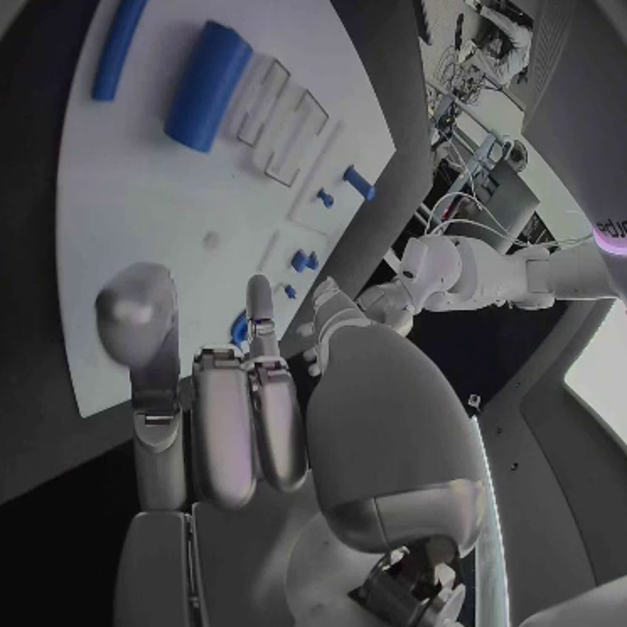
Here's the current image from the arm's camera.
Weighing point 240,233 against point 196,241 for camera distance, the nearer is point 196,241.
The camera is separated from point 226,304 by 11in.
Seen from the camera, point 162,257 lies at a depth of 6in.
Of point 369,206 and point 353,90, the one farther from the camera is point 369,206.
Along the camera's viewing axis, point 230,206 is 7in out.
